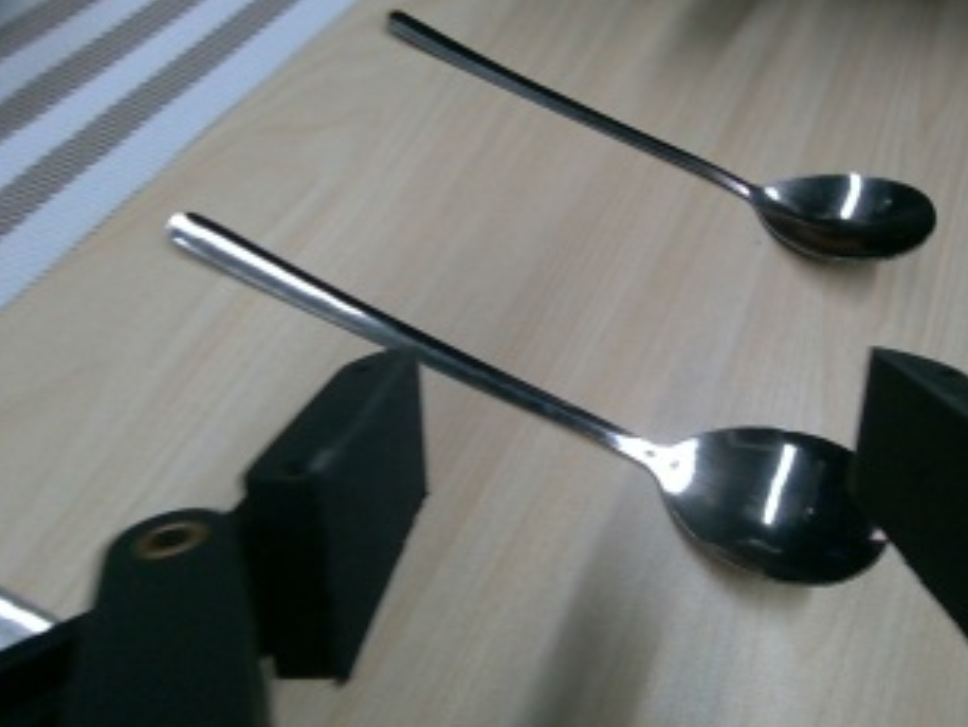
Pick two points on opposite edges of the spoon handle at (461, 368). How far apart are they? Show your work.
Physical size ≈ 13.3 cm
Opposite edges: (168, 222), (640, 458)
Apparent size = √((640 - 168)² + (458 - 222)²) = 528 px
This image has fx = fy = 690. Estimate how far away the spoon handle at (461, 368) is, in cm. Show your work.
Depth = focal length · physical size / apparent size = 690 · 13.3 / 528 = 17.4 cm
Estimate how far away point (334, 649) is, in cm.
6.9
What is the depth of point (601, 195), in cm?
20.8
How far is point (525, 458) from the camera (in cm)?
16.1
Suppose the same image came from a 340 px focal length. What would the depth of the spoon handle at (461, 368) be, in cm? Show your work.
Depth = focal length · physical size / apparent size = 340 · 13.3 / 528 = 8.6 cm
